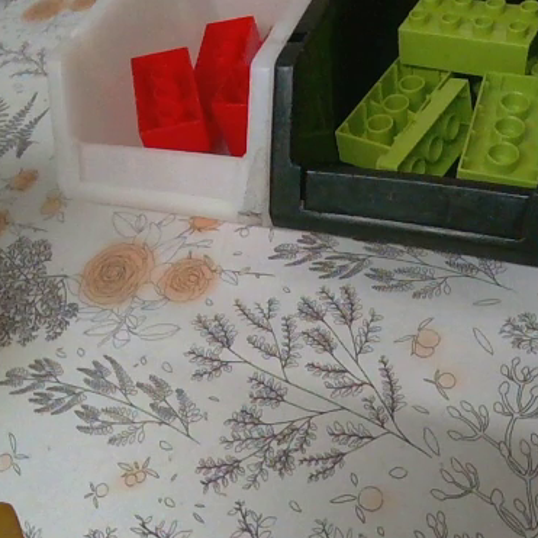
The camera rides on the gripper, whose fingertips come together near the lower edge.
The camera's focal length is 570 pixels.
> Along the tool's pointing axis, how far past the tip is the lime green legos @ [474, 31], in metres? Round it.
0.22 m
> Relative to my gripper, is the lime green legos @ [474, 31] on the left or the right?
Right
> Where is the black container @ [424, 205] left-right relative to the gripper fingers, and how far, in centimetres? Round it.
Right 5 cm
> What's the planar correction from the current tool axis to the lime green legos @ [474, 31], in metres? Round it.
Right 0.08 m, then up 0.08 m
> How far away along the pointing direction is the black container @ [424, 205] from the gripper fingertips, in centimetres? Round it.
15 cm
